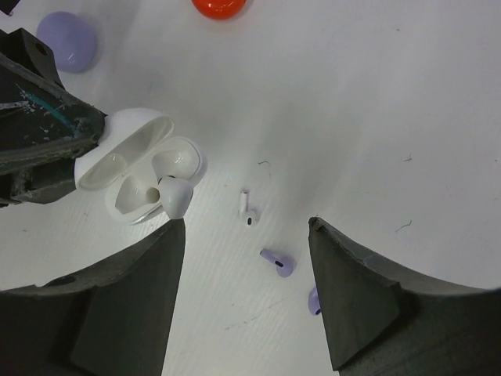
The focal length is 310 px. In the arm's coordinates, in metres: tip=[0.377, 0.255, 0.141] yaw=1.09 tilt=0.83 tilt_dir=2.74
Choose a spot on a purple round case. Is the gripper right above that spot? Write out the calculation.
Purple round case: pixel (66, 39)
Going straight down, the gripper lands at: (259, 198)
Gap right in the image ≈ -0.164 m
Gap up in the image ≈ 0.138 m
Image right, in the arm's axes = (cos(yaw), sin(yaw)) = (cos(1.09), sin(1.09)) = (0.462, 0.887)
Image up, in the arm's axes = (-sin(yaw), cos(yaw)) = (-0.887, 0.462)
Move = gap right × image right + gap up × image up = -0.164 × (0.462, 0.887) + 0.138 × (-0.887, 0.462) = (-0.198, -0.082) m
Target = tip + move = (0.377, 0.255) + (-0.198, -0.082) = (0.179, 0.173) m
Distance to move = √((-0.198)² + (-0.082)²) = 0.214 m
Lined up (within 0.02 m)? 0.214 ≥ 0.02, so no
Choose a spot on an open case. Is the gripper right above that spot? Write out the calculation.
Open case: pixel (141, 160)
Going straight down, the gripper lands at: (259, 198)
Gap right in the image ≈ -0.044 m
Gap up in the image ≈ 0.031 m
Image right, in the arm's axes = (cos(yaw), sin(yaw)) = (cos(1.09), sin(1.09)) = (0.462, 0.887)
Image up, in the arm's axes = (-sin(yaw), cos(yaw)) = (-0.887, 0.462)
Move = gap right × image right + gap up × image up = -0.044 × (0.462, 0.887) + 0.031 × (-0.887, 0.462) = (-0.048, -0.025) m
Target = tip + move = (0.377, 0.255) + (-0.048, -0.025) = (0.329, 0.230) m
Distance to move = √((-0.048)² + (-0.025)²) = 0.054 m
Lined up (within 0.02 m)? 0.054 ≥ 0.02, so no
